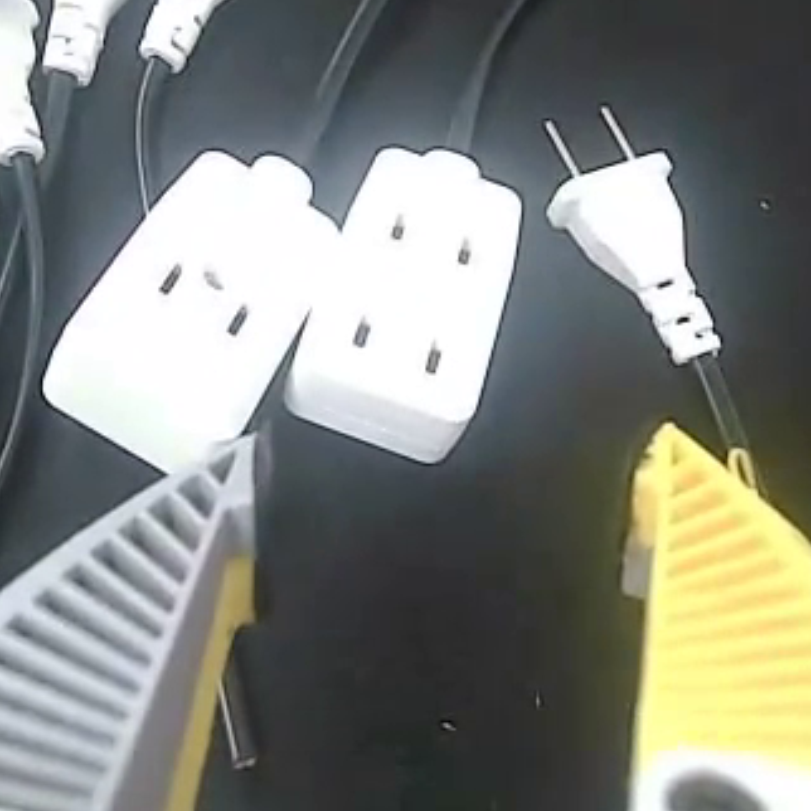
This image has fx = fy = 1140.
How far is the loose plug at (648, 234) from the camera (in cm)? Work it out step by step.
Actual size: about 2.0 cm
Edges: (583, 253), (685, 225)
Apparent size = sqrt((685 - 583)^2 + (253 - 225)^2) = 106 px
Distance = focal length * actual size / apparent size = 1140 * 2.0 / 106 = 21.5 cm
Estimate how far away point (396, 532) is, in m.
0.19
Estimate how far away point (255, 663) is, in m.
0.18
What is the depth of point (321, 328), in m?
0.18
